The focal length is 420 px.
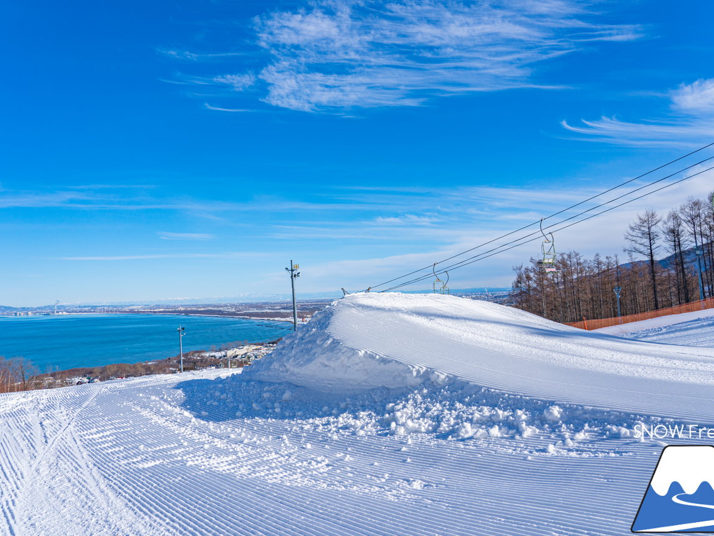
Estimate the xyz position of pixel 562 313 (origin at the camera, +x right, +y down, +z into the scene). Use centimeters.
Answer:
(2087, 464, 4260)

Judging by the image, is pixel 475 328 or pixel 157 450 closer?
pixel 157 450

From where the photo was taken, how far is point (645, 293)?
146 feet

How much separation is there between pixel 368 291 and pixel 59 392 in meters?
12.6

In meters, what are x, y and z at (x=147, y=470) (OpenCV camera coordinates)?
(-3.59, 3.47, 7.05)

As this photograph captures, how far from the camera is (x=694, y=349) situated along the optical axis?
1241 cm

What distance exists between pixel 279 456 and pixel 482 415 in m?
3.76

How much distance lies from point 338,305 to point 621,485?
1013 cm

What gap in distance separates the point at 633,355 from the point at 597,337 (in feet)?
12.7

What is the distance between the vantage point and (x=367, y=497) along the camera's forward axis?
5.53 meters

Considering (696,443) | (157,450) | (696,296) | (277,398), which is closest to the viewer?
(696,443)

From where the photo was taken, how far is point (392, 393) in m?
9.47

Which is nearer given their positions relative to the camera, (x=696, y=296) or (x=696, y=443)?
(x=696, y=443)

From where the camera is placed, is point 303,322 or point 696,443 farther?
point 303,322

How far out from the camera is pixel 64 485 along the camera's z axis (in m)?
6.68

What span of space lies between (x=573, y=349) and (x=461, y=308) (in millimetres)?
5361

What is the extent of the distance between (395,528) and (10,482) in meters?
6.82

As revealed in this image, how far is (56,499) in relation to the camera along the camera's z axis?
6.11 metres

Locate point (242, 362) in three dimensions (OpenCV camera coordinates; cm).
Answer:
(-1234, 1026, 4455)

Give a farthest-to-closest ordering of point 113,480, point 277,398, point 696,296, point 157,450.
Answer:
point 696,296
point 277,398
point 157,450
point 113,480

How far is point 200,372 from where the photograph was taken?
63.1ft

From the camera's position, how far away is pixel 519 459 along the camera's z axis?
616 centimetres

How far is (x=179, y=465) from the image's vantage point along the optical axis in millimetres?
7218
